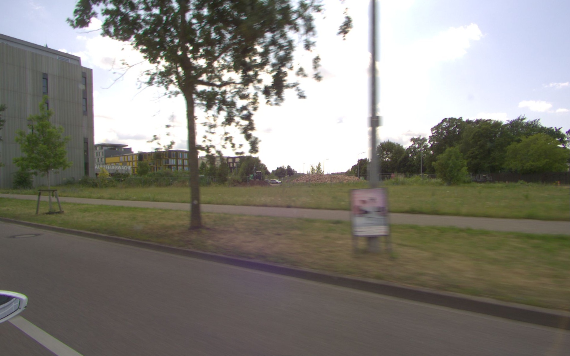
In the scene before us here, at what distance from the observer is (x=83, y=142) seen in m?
58.3

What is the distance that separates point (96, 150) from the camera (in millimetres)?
60319

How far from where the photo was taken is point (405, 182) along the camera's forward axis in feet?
162

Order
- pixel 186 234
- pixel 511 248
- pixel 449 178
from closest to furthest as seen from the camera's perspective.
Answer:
pixel 511 248
pixel 186 234
pixel 449 178

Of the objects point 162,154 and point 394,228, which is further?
point 162,154

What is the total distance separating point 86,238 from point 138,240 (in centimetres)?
196

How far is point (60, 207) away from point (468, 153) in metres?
67.3

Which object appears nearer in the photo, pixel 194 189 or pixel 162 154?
pixel 194 189

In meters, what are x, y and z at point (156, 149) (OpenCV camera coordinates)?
(-4.48, -1.15, 10.13)

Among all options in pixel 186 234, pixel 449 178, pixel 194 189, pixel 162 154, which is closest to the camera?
pixel 186 234

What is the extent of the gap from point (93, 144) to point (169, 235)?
6437 centimetres

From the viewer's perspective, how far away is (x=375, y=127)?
5530mm

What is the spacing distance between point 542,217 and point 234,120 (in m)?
10.7

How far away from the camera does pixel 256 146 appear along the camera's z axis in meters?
10.8

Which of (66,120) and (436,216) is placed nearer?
(436,216)

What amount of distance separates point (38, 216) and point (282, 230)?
10.9 metres

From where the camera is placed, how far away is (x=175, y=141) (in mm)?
10726

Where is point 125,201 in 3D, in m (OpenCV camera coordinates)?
(-10.96, 1.17, 19.96)

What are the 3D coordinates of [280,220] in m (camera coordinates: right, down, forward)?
(-0.18, 1.23, 10.06)

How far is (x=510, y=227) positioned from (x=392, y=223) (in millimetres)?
3160

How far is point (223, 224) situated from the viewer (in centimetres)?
970

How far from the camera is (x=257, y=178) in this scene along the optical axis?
59.0 metres

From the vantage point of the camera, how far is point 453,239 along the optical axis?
6.93m
